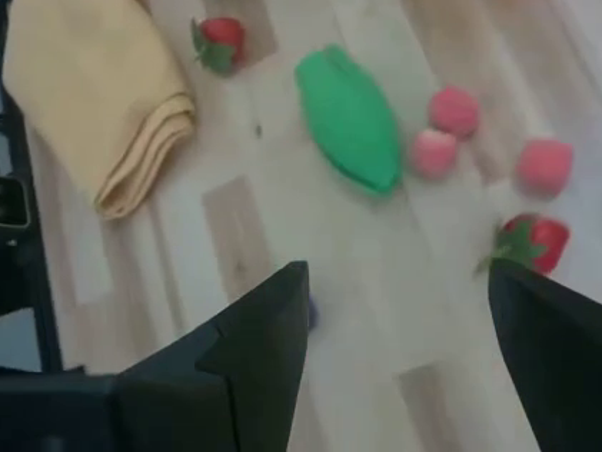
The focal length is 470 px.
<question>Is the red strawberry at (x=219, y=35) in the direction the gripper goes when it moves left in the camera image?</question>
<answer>yes</answer>
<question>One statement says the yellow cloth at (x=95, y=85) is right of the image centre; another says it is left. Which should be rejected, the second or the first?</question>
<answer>the first</answer>
